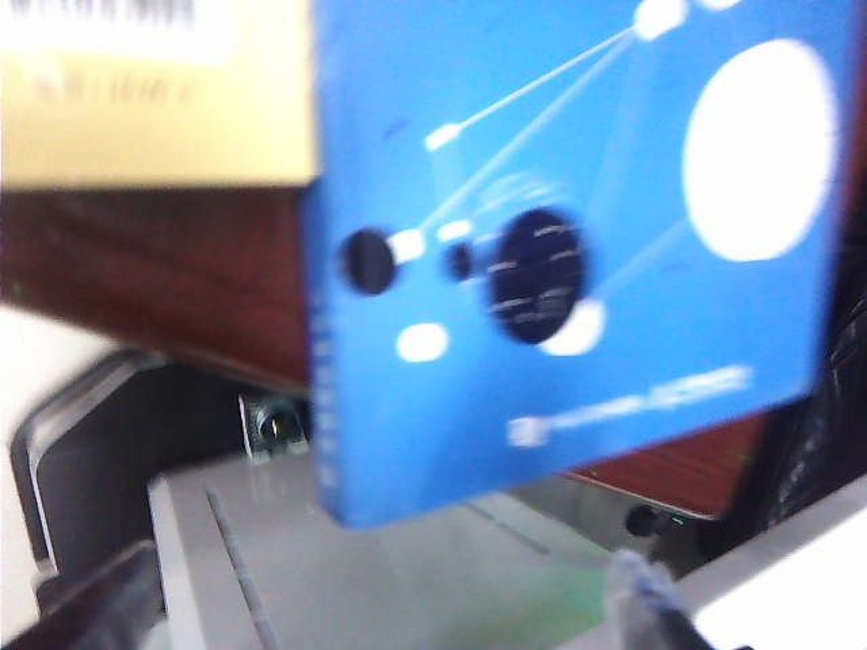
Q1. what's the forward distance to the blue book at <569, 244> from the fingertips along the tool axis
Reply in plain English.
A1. In the pointing direction, the distance still to close between the jaws and the blue book at <569, 244> is 6.8 cm.

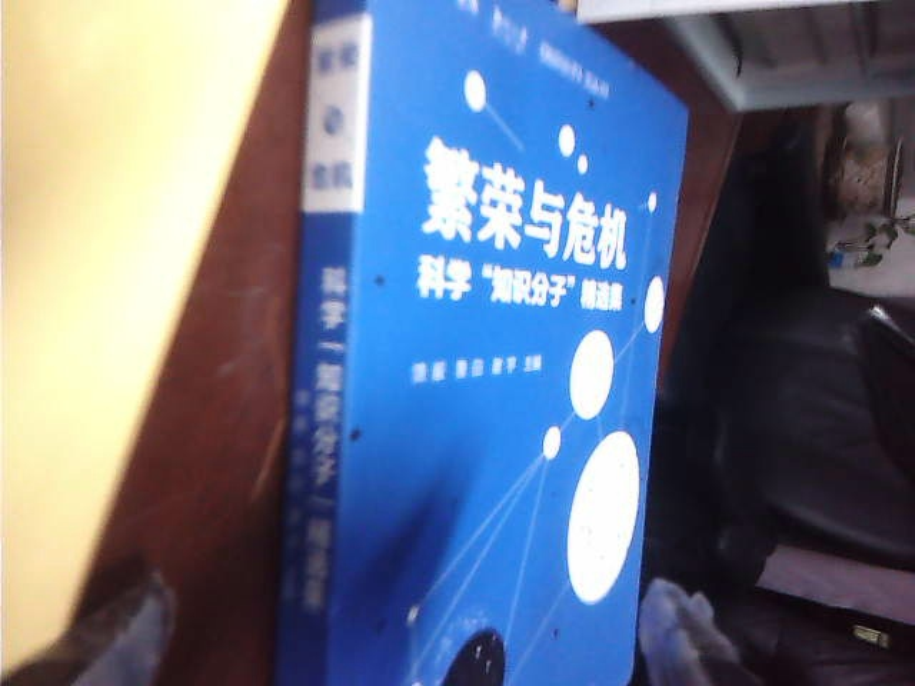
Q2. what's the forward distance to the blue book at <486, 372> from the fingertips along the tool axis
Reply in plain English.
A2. In the pointing direction, the distance still to close between the jaws and the blue book at <486, 372> is 6.5 cm.

